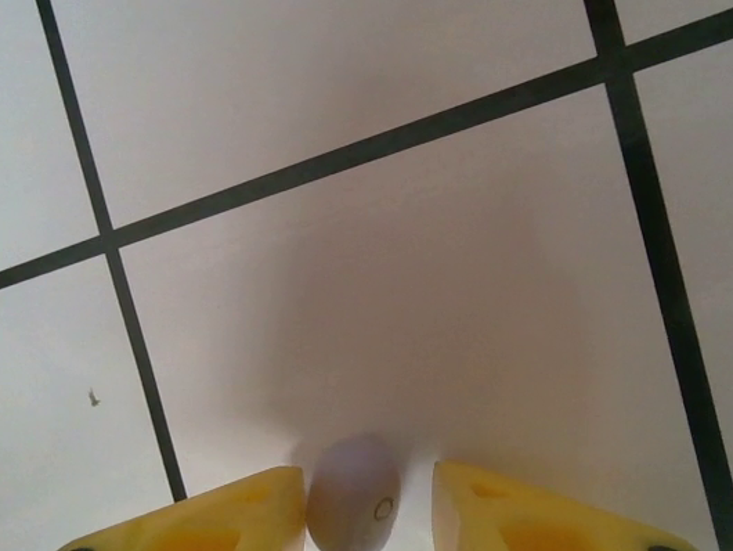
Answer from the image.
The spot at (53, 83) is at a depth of 11.5 centimetres.
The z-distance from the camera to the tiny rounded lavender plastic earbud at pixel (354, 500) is 9.2 centimetres.
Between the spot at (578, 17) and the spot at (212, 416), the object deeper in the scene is the spot at (212, 416).
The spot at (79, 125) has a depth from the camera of 11.4 centimetres.
